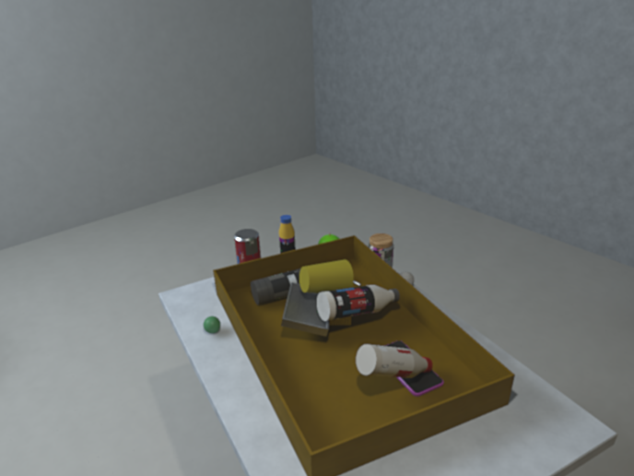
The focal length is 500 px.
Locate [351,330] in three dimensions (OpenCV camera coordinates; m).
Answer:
(0.078, 0.210, 1.130)

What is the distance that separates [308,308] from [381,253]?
278mm

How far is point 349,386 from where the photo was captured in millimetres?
977

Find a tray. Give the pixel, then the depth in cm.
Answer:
(303, 312), 112.0 cm

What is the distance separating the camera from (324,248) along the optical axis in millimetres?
1353

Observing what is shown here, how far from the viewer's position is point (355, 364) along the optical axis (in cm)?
103.2

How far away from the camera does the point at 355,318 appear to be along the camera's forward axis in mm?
1169

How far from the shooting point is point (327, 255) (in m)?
1.367

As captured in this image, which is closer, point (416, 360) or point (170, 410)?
point (416, 360)

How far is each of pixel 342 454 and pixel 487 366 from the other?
1.137ft

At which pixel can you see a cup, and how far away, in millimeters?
[326, 277], 1120 millimeters

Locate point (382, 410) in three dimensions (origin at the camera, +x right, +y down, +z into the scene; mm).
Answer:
(122, 319, 924)

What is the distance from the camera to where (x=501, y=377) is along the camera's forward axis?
892 mm

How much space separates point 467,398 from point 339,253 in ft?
1.965

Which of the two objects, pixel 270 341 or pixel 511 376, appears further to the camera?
pixel 270 341

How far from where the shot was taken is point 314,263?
1.359 meters

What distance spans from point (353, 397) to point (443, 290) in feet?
6.462

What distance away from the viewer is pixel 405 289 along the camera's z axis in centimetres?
117.9

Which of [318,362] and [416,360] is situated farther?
[318,362]

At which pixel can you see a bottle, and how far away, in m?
[287,234], 1.353 m
